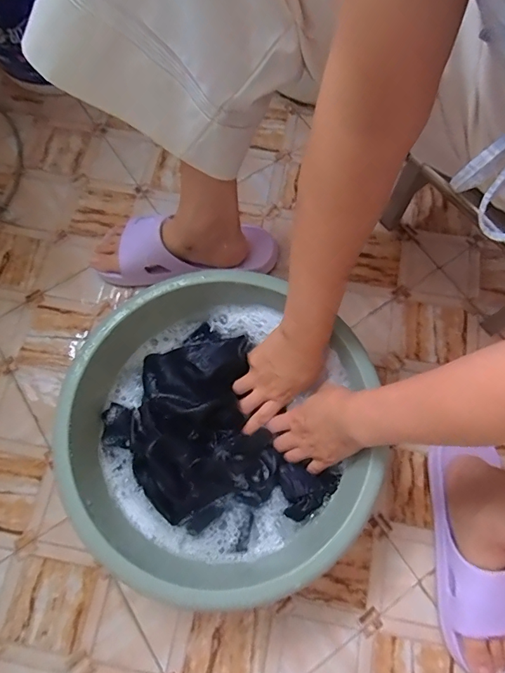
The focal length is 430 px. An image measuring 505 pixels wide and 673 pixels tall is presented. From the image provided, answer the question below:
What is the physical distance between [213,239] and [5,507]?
1.402 feet

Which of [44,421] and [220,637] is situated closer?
[220,637]

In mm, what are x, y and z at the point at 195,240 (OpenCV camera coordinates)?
(-75, -126, 559)

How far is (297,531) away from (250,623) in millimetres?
133

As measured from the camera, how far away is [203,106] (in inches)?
15.83

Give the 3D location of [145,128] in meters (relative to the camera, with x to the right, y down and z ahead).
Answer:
(-0.110, -0.214, 0.438)

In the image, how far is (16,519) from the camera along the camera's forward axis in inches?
20.73

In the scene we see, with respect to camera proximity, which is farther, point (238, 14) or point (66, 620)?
point (66, 620)

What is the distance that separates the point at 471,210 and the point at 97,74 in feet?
1.777

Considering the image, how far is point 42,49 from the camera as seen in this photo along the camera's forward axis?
380mm

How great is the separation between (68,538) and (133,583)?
0.454 ft

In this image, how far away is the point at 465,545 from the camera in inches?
18.37

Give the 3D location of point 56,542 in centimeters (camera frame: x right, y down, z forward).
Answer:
(-23.9, 25.1, 52.1)

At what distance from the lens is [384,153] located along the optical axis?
12.52 inches

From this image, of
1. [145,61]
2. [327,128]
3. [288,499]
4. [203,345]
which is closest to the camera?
[327,128]

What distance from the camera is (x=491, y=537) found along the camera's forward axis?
443 millimetres

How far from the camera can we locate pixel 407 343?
604 mm

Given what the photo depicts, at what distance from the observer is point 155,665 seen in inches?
18.97

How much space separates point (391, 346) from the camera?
603 mm

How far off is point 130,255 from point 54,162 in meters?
0.250

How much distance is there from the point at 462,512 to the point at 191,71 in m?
0.528

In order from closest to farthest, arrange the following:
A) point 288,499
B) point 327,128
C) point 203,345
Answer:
point 327,128 → point 288,499 → point 203,345

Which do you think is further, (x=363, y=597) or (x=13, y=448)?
(x=13, y=448)
